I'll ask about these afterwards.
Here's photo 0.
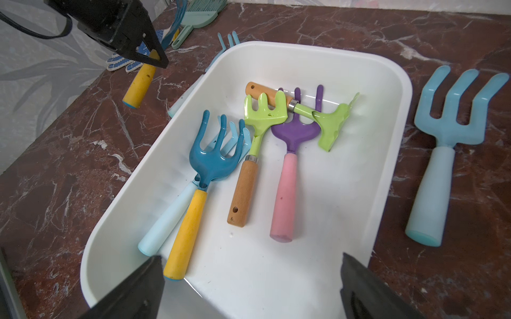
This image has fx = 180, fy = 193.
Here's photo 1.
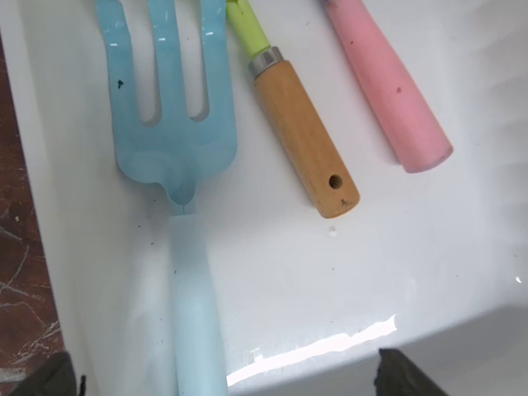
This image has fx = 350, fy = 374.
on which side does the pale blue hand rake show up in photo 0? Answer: right
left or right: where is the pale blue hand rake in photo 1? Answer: left
